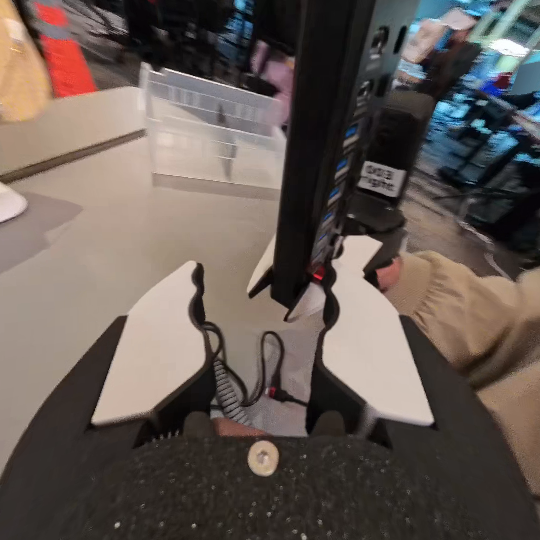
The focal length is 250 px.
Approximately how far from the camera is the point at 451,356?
329mm

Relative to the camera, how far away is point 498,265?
221.7cm

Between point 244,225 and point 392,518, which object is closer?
point 392,518

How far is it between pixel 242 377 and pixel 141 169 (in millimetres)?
392

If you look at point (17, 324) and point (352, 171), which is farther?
point (17, 324)

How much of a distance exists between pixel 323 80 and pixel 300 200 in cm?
4.5

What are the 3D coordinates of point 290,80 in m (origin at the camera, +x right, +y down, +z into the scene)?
(0.131, -1.212, 1.687)

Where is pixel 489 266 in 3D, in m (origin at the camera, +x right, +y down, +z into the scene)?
(1.833, -0.027, 2.151)

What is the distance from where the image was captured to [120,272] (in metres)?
0.305

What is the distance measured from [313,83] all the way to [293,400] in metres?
0.268

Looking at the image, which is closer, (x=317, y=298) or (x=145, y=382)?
(x=145, y=382)

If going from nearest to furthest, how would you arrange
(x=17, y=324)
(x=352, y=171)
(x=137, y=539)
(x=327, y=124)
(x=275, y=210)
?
(x=137, y=539) → (x=327, y=124) → (x=352, y=171) → (x=17, y=324) → (x=275, y=210)

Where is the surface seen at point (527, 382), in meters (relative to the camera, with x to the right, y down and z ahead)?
(0.278, 0.122, 0.272)

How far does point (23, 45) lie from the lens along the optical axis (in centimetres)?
25.7

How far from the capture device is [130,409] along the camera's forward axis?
0.194 feet

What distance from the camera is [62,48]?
4.375 ft

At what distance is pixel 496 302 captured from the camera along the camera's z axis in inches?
13.11

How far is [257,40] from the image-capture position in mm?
1709

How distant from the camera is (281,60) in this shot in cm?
170.5

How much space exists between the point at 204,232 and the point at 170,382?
1.143ft

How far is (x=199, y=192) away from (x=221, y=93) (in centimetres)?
25.6

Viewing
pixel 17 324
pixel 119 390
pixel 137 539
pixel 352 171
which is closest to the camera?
pixel 137 539

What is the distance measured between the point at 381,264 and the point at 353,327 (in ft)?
0.383
